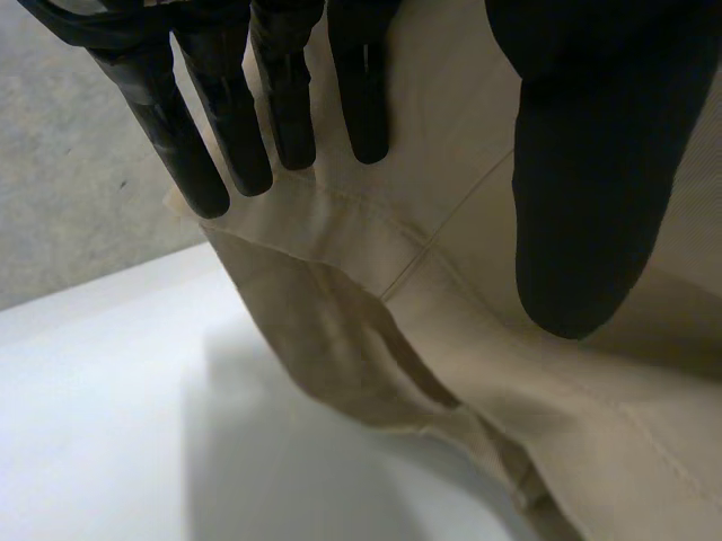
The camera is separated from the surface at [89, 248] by 0.540m.
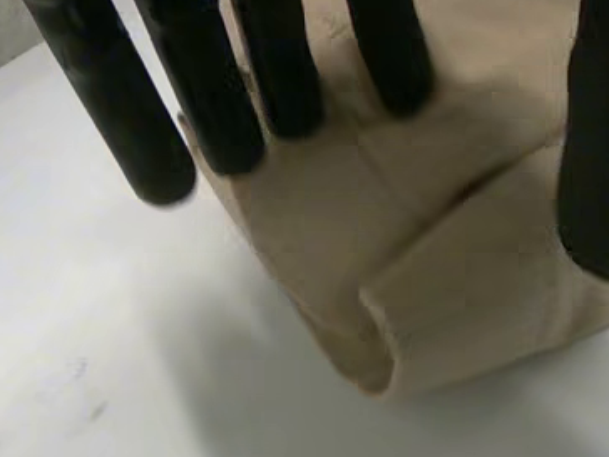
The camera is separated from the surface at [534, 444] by 0.131m.
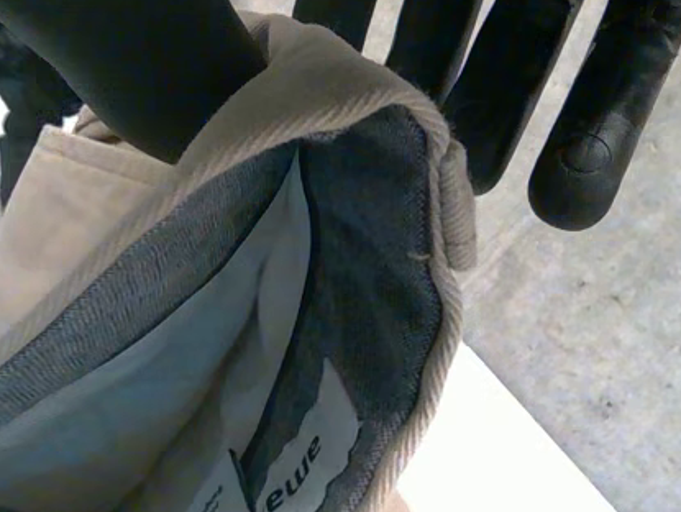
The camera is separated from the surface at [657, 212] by 0.677m.
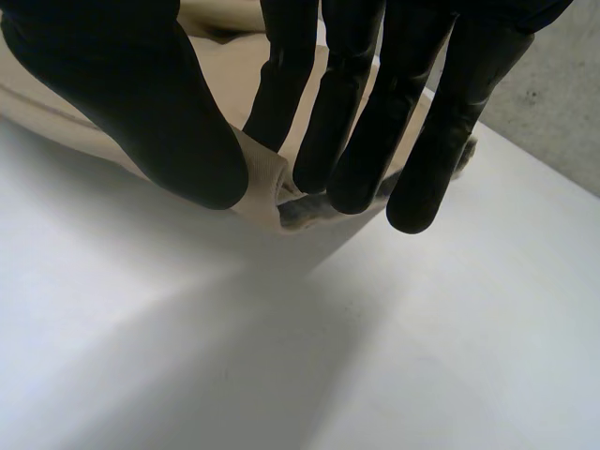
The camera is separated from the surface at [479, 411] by 0.189m.
